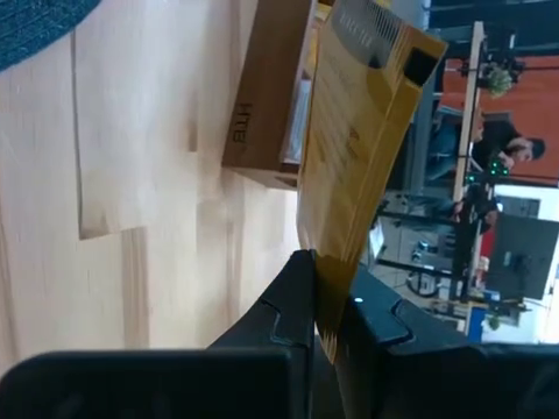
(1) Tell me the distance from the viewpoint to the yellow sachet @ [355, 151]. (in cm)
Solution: Roughly 7.6 cm
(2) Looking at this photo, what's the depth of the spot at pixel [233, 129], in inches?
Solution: Roughly 11.3 in
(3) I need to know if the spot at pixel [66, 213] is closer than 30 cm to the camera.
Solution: Yes
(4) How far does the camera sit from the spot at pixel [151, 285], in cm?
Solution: Roughly 24.2 cm
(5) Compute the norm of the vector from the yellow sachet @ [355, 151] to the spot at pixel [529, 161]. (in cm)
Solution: Roughly 390.3 cm
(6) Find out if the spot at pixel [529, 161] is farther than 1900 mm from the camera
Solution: Yes
